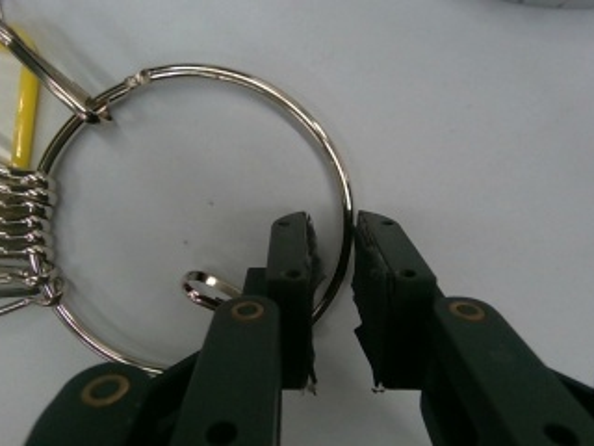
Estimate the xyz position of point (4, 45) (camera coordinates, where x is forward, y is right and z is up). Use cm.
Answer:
(10.1, -7.3, 4.4)

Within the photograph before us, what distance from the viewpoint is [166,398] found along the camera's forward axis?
0.061 m

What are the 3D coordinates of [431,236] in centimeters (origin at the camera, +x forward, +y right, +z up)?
(11.4, 3.8, -0.4)

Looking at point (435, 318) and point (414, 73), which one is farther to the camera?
point (414, 73)

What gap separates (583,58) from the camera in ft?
0.350

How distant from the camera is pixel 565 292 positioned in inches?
4.54

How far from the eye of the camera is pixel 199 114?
111 millimetres

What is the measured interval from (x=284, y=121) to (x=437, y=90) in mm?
42

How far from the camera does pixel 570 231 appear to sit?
0.370 feet

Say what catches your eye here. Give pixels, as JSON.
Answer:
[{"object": "large key ring", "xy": [212, 207]}, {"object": "small loose split ring", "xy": [205, 287]}]

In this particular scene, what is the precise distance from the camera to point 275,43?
0.355ft

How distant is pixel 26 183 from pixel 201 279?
0.176 feet

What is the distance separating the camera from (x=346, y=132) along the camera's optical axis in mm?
111

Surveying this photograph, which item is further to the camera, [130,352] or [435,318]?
[130,352]

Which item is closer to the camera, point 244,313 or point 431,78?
point 244,313

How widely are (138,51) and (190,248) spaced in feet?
0.183

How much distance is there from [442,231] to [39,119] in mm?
117

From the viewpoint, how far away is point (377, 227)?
87 mm
